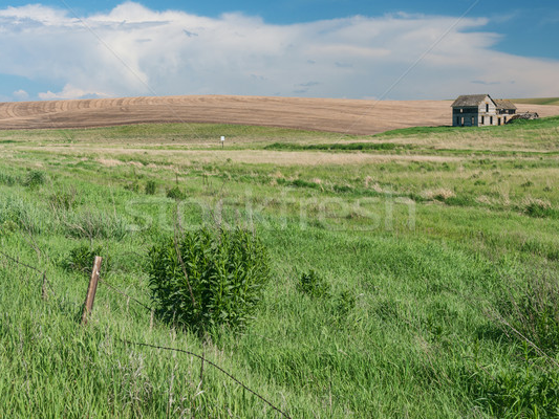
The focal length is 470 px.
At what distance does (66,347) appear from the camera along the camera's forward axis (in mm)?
3811

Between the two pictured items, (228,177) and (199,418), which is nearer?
(199,418)

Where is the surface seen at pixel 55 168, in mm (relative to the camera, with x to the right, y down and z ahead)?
(-13083, -2415, 27085)

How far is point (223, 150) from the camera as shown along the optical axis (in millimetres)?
53439

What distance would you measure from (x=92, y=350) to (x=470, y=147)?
50.0m

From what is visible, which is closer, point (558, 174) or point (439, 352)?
point (439, 352)

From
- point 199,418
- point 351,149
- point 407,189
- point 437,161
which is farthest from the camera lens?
point 351,149

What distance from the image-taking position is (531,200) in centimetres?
1684

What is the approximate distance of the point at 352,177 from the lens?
25.4 m

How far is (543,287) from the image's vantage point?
592 cm

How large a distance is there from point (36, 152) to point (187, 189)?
92.4 feet

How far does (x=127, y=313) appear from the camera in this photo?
499 cm

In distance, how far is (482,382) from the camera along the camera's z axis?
4421 millimetres

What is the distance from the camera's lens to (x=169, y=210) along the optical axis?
1509cm

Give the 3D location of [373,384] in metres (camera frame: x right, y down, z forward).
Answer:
(0.88, 1.65, 4.42)

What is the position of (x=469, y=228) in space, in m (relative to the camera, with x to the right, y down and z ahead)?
(5.44, 0.56, 13.59)

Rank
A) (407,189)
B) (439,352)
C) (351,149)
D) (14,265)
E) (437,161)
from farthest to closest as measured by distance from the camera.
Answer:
1. (351,149)
2. (437,161)
3. (407,189)
4. (14,265)
5. (439,352)

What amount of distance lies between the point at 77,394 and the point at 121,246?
6.76 m

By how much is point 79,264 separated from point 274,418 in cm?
513

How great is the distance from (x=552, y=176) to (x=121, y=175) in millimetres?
21931

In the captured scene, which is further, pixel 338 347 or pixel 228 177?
pixel 228 177

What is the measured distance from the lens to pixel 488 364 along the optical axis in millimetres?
4871

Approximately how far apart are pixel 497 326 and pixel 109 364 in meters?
4.41
